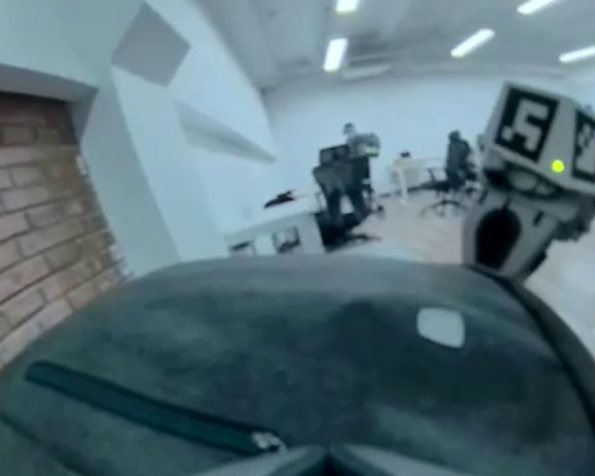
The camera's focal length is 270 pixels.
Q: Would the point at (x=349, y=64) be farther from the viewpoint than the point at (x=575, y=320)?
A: Yes
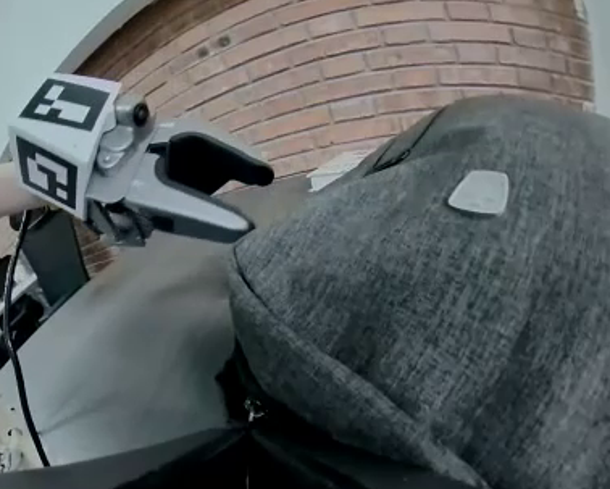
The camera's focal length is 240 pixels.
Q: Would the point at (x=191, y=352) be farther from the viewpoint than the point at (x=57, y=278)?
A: No
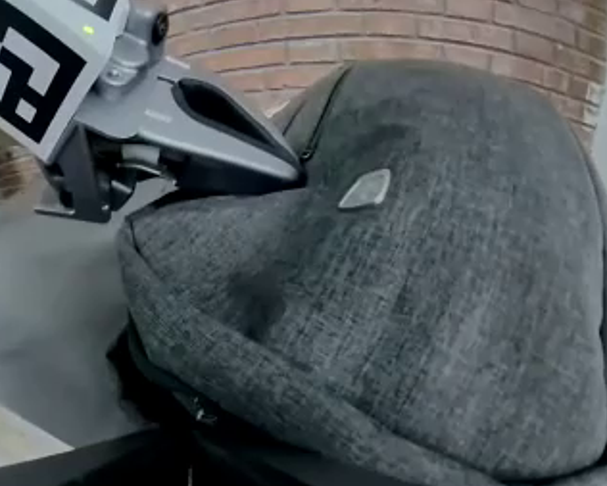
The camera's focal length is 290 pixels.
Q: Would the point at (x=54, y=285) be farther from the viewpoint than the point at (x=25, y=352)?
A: Yes
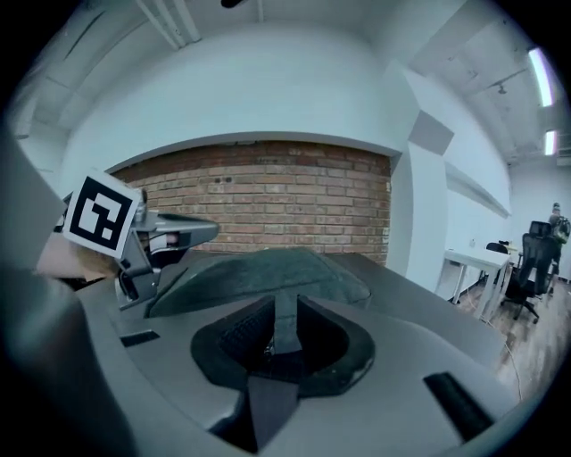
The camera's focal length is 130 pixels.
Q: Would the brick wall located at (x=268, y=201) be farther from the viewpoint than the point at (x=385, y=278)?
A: Yes
